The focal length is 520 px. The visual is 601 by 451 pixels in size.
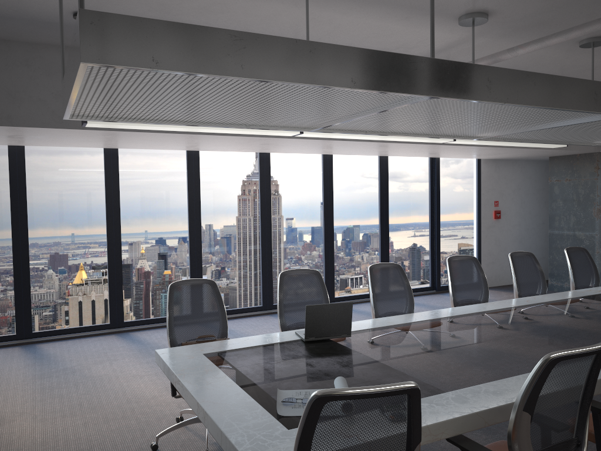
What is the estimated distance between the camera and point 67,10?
165 inches

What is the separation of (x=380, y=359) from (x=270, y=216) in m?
5.12

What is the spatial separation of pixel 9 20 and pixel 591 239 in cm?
915

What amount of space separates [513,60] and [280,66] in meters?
4.65

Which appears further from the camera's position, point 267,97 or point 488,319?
point 488,319

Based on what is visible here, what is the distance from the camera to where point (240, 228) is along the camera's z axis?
8094 millimetres

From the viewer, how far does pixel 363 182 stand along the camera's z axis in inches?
358

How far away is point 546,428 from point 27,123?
4961 millimetres

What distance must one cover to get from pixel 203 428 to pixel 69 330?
374 cm

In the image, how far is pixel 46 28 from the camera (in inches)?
181

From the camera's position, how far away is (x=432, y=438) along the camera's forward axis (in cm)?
239

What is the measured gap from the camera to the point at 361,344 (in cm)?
374

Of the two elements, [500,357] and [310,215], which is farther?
[310,215]

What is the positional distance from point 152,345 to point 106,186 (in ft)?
7.50

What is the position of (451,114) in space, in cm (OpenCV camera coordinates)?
(96, -70, 331)

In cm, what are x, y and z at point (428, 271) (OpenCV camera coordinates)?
(242, 87, 983)

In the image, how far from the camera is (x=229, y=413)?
255 cm

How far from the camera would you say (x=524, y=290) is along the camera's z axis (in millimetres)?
5754

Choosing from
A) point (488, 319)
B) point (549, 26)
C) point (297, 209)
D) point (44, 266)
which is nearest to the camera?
point (488, 319)

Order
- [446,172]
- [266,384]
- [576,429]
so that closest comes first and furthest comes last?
1. [576,429]
2. [266,384]
3. [446,172]

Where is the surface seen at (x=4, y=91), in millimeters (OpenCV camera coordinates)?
(-2793, -1265, 4910)

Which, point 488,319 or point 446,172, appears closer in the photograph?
point 488,319

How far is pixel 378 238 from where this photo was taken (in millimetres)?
9291
